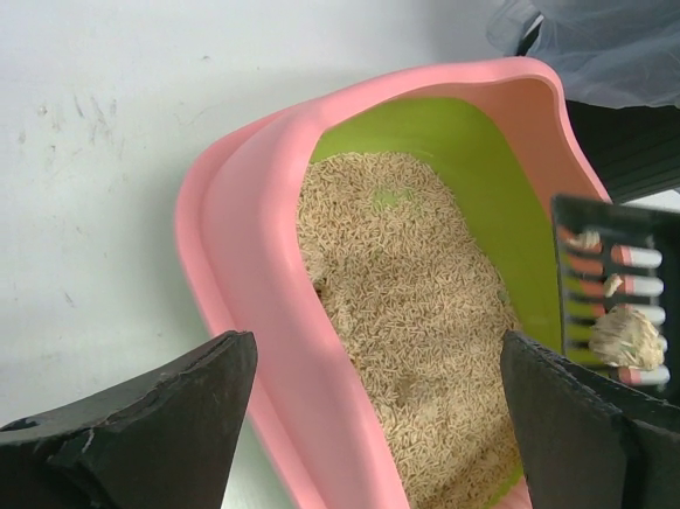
In the pointing direction, the distance still to close between the jaws and the litter box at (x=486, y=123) is 9.4 inches.
The off-center distance of the black slotted scoop from the gripper centerline is 6.0 inches right.
The gripper's remaining advance to be level with the black slotted scoop is 3.4 inches.
Seen from the wrist camera, the litter box is offset from the fingertips by 3.3 inches right.
